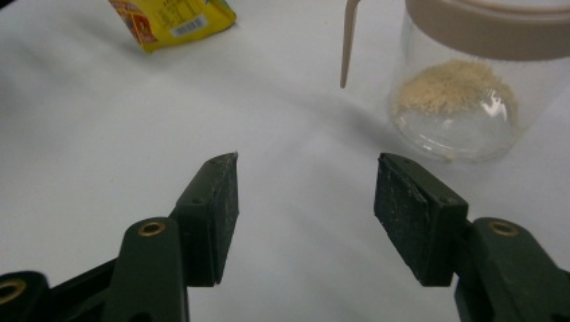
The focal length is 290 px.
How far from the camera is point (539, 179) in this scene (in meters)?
0.156

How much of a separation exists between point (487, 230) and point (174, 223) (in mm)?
72

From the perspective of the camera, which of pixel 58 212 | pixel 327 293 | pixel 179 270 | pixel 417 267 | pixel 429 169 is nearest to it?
pixel 179 270

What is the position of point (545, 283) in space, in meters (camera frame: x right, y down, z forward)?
(0.047, 0.022, 0.052)

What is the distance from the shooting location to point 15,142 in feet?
0.836

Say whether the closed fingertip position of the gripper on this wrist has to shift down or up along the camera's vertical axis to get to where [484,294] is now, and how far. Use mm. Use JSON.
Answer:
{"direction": "down", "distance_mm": 22}

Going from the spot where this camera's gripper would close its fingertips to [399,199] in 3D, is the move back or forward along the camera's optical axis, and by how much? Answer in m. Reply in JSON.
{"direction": "back", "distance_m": 0.026}

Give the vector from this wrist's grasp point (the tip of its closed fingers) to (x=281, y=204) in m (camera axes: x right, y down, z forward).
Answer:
(-0.011, 0.020, 0.065)

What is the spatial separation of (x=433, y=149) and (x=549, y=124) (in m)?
0.068

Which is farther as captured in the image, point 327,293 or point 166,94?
point 166,94

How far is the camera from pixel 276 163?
194mm

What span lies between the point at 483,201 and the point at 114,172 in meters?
0.241

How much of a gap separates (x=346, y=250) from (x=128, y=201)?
0.149m

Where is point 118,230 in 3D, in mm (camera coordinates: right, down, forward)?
(-108, 46, 190)

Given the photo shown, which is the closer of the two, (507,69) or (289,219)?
(507,69)

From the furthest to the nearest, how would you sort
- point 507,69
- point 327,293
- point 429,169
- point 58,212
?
point 58,212 → point 429,169 → point 327,293 → point 507,69

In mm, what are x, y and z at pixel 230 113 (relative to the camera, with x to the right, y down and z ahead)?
(-41, -36, 225)

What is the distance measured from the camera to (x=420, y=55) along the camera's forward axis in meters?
0.134

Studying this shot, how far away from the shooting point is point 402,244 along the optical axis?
87 millimetres

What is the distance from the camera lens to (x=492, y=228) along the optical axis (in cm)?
6.6

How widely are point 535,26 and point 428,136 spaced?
0.266 ft

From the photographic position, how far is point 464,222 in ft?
0.232

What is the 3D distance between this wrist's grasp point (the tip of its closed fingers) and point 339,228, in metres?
0.064

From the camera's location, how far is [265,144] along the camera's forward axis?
0.203 m

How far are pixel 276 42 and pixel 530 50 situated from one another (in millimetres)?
194

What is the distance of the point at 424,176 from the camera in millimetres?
84
